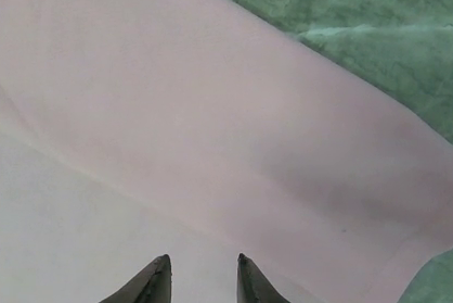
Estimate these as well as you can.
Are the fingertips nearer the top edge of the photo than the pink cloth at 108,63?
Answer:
No.
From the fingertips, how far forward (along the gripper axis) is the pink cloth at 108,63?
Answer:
Looks like 9.3 cm.
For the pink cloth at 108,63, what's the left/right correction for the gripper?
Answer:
Something like 4.4 cm to the left.
